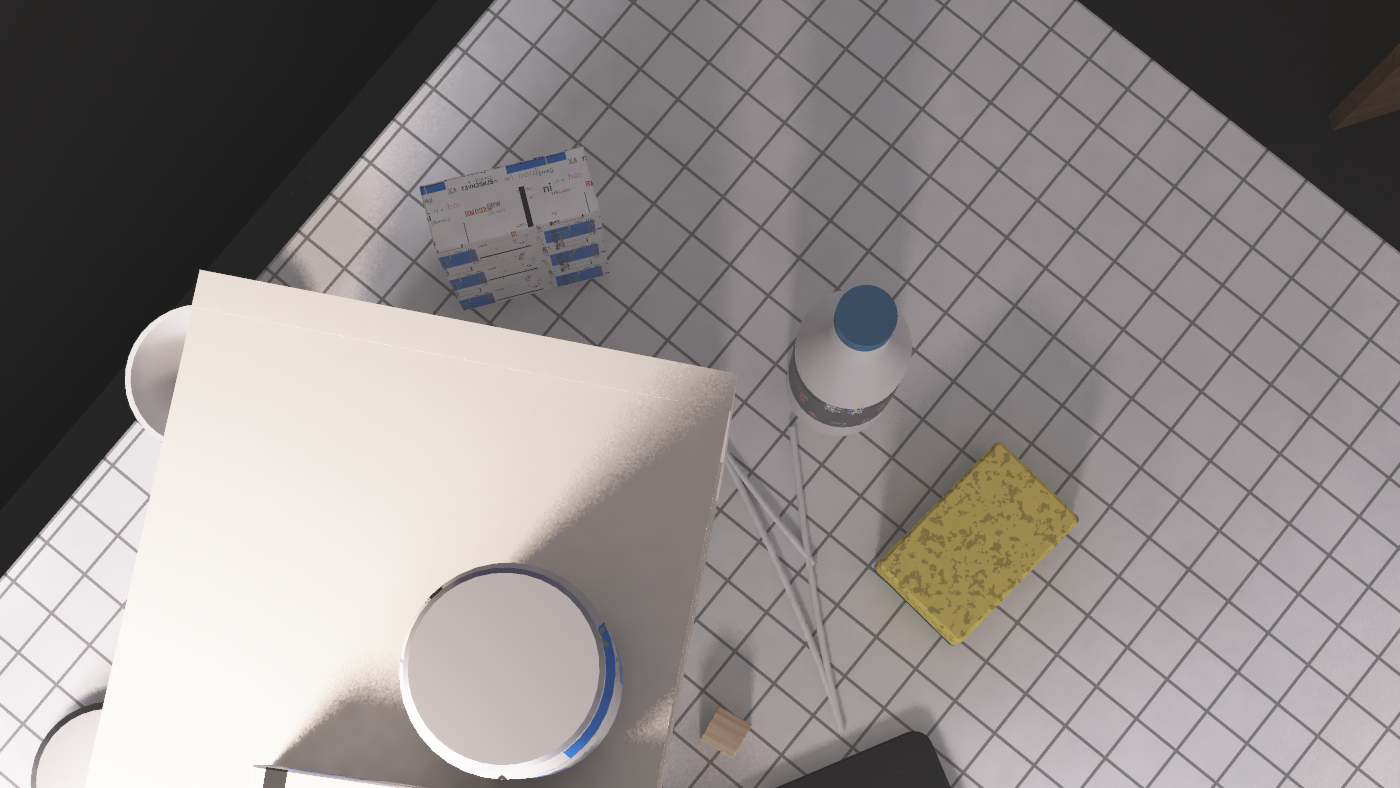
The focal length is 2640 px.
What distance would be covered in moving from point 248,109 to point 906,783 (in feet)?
2.982

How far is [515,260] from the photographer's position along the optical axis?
4.600ft

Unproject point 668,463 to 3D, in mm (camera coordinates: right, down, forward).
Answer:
(-13, 29, 1096)

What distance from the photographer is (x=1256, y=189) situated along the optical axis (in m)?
1.518

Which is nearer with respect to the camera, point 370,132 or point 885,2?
point 885,2

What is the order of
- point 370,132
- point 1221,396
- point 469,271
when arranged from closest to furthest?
point 469,271 < point 1221,396 < point 370,132

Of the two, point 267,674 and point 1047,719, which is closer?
point 267,674

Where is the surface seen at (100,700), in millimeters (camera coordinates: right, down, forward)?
(-335, 171, 1472)

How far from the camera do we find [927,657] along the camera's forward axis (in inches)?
58.22

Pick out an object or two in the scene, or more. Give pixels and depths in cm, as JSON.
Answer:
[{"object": "cube", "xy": [725, 732], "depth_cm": 145.1}, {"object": "bottle", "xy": [848, 360], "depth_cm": 131.7}]

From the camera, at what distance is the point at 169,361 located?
1.468m

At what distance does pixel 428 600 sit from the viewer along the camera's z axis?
37.69 inches

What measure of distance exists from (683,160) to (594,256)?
4.13 inches

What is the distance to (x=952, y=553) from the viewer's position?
4.761 ft

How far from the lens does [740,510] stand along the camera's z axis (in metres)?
1.490

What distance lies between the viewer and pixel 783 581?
148.1 centimetres

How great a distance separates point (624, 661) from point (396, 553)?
104 millimetres

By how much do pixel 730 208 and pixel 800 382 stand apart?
16.0 centimetres
